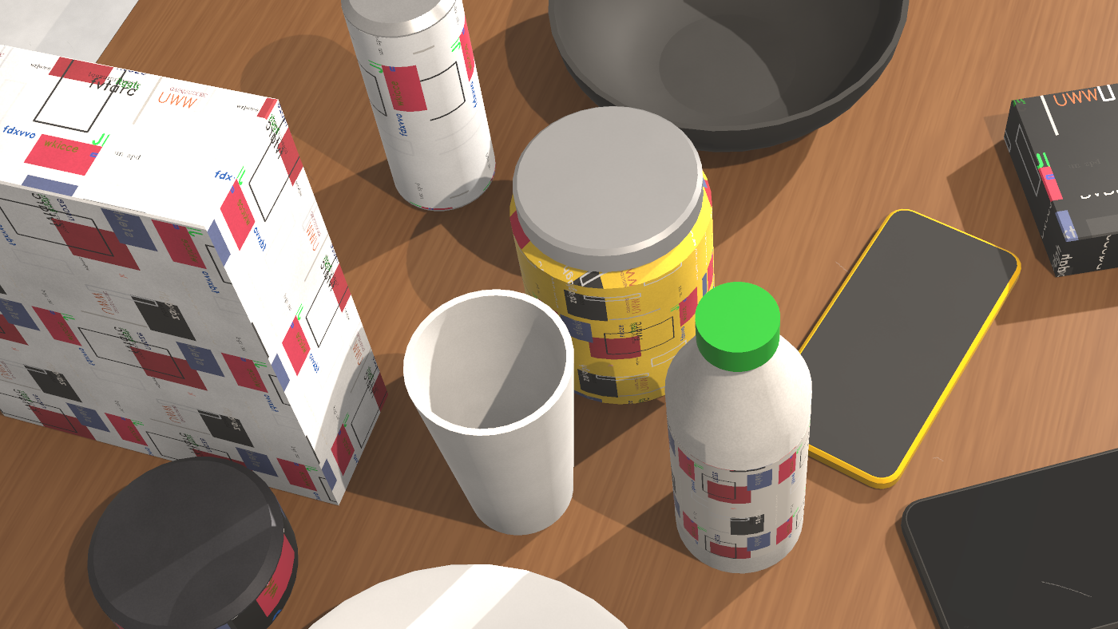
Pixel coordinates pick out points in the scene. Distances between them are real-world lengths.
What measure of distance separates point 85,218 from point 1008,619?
0.393 meters

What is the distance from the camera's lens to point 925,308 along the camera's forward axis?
0.720 m

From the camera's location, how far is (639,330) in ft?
2.167

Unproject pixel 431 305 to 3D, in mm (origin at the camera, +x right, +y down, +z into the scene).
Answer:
(-62, -4, 759)

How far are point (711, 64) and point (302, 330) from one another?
0.997 feet

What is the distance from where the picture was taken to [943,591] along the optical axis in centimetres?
64.3

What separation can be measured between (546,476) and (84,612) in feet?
0.716

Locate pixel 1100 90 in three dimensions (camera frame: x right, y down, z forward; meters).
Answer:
(0.262, -0.108, 0.753)

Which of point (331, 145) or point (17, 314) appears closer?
point (17, 314)

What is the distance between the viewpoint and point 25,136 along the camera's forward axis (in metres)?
0.560

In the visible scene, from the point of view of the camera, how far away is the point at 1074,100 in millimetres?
751

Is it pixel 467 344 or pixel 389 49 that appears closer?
pixel 467 344

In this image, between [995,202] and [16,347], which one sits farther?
[995,202]

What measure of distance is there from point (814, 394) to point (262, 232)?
267 mm

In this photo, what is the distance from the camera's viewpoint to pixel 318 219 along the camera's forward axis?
61.4cm

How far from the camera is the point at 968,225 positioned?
75.3cm

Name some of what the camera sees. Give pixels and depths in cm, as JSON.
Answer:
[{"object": "bottle", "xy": [739, 432], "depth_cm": 57.0}, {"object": "box", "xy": [174, 277], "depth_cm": 56.7}]

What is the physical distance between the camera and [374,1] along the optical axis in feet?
2.258
